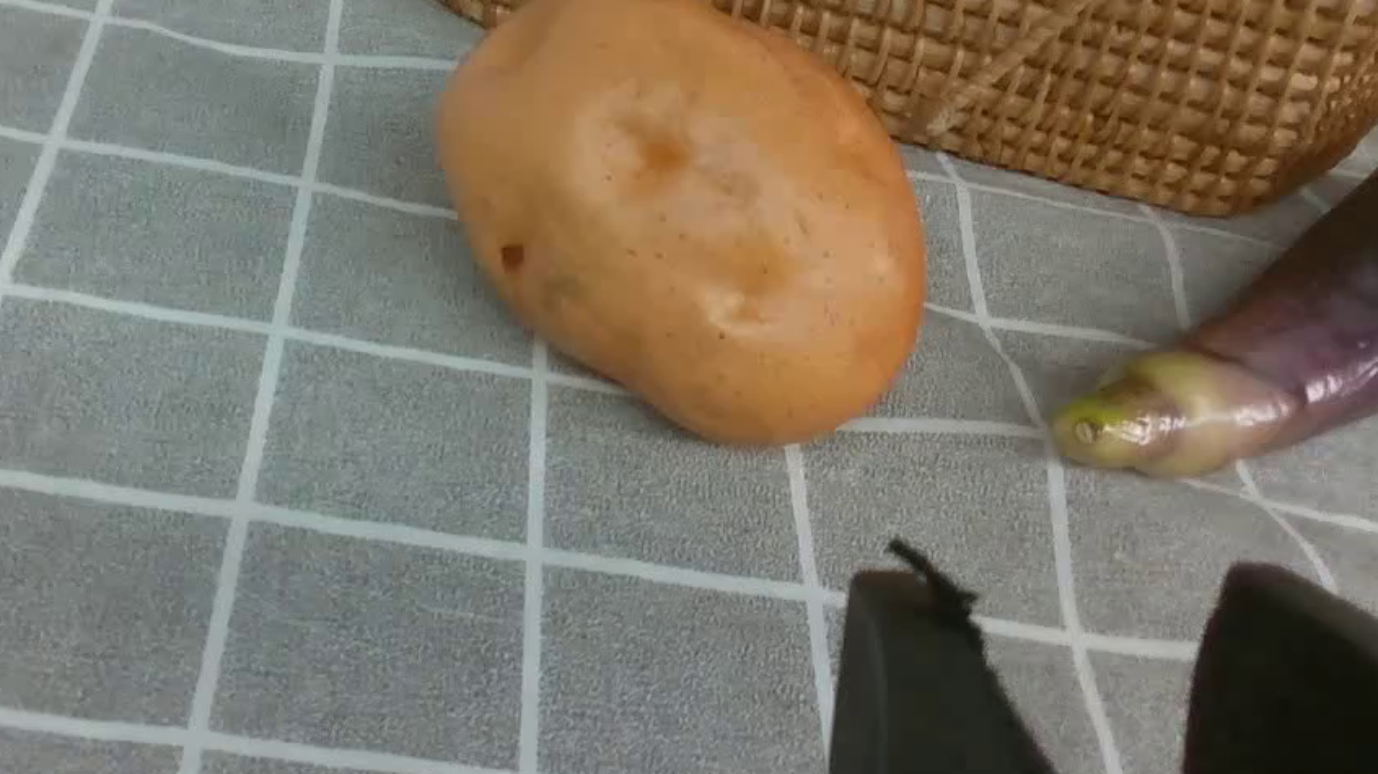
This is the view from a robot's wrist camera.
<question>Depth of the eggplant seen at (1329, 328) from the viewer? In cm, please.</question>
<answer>29.3cm</answer>
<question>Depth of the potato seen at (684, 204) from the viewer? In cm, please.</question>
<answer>23.6cm</answer>
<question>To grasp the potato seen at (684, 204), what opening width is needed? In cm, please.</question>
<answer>9.3cm</answer>
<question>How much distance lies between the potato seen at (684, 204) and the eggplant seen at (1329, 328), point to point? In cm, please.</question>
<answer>14.7cm</answer>
